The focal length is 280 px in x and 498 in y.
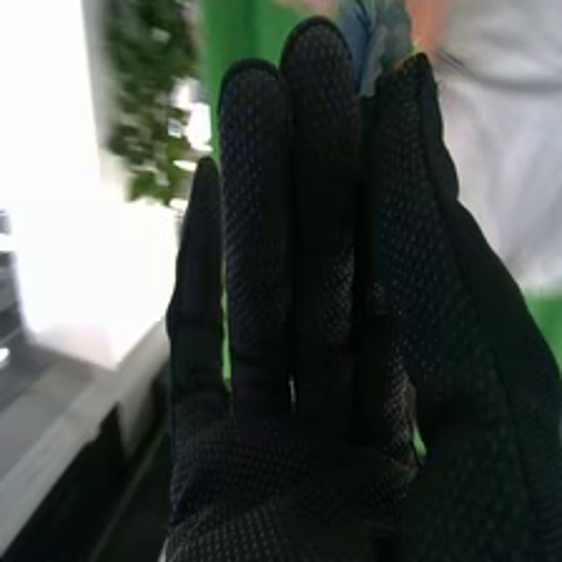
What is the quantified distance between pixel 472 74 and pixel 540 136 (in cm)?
14.8

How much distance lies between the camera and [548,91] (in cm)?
52.2

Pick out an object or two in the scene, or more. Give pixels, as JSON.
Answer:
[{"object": "blue-grey flower", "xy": [375, 36]}]

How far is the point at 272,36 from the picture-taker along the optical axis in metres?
1.121

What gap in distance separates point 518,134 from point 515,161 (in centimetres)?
3.2

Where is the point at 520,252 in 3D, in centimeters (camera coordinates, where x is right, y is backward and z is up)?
(52.0, -61.7, 3.3)

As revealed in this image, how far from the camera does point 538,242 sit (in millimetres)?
603

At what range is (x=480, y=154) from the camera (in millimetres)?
588

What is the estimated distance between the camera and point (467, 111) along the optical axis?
573 millimetres

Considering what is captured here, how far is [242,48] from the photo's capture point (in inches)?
44.18

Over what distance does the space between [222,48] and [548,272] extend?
1.050 metres

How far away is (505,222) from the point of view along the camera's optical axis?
2.001 ft

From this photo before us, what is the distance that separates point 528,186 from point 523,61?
0.486 ft

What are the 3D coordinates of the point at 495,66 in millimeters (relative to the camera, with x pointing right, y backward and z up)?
(403, -534, 228)

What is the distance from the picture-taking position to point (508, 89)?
540 millimetres
